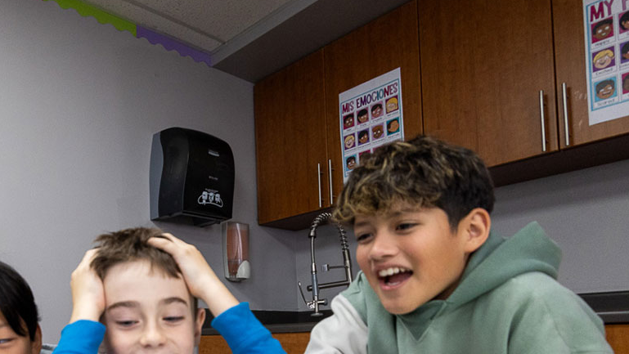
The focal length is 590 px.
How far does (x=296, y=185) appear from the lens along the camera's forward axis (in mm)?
2845

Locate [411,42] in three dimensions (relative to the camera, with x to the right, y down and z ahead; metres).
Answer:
(0.32, -0.49, 2.57)

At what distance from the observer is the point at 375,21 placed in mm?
2707

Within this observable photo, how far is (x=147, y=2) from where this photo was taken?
8.03ft

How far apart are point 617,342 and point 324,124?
1.46 meters

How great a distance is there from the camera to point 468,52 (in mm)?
2399

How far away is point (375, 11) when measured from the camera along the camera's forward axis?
2.67 metres

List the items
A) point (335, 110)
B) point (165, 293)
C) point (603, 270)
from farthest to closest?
point (335, 110) > point (603, 270) > point (165, 293)

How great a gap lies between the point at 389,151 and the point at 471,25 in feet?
3.97

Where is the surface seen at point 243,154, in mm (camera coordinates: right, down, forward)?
(-382, -101, 3004)

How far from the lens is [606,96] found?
2.14 metres

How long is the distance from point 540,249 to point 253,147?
1.99m

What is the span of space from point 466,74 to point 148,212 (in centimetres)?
132

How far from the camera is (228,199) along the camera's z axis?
2690mm

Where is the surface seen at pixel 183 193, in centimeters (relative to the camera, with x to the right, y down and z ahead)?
(-56, 7, 246)

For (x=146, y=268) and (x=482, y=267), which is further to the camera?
(x=482, y=267)

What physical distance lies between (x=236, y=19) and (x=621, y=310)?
5.83 feet

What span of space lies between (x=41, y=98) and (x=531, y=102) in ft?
5.59

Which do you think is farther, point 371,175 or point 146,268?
point 371,175

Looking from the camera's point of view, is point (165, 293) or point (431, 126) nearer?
point (165, 293)

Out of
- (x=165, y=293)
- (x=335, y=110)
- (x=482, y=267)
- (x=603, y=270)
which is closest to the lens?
(x=165, y=293)

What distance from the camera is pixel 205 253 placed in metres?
2.62

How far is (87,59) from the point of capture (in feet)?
7.69
